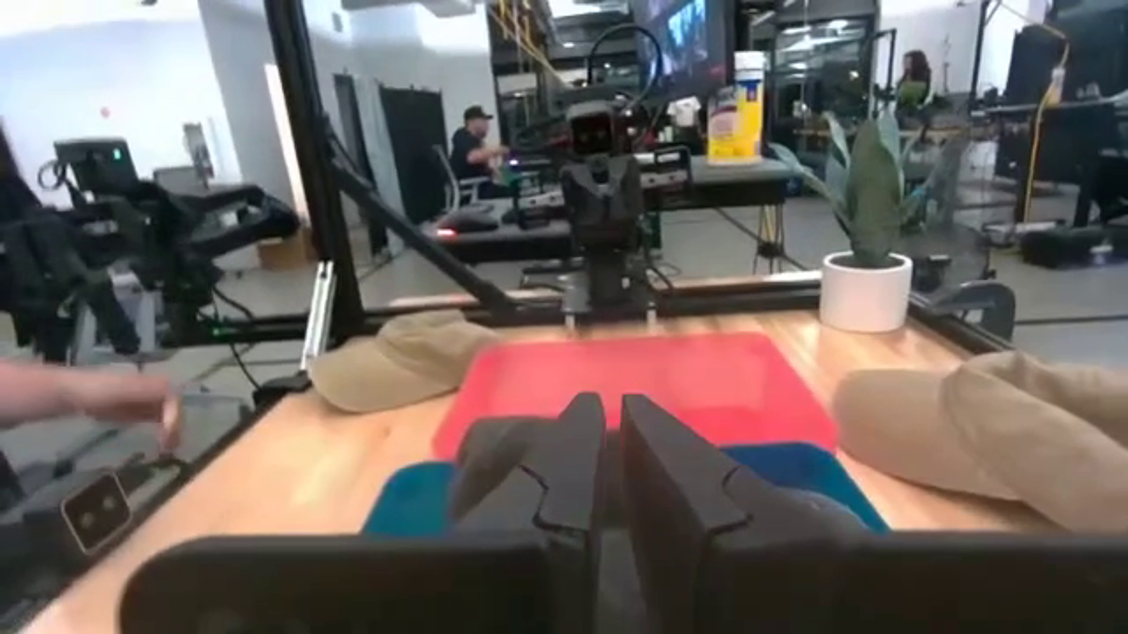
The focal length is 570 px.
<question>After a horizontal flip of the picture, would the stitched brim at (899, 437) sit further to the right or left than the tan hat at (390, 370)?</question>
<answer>Left.</answer>
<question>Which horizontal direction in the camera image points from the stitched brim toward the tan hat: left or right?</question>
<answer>Left.</answer>
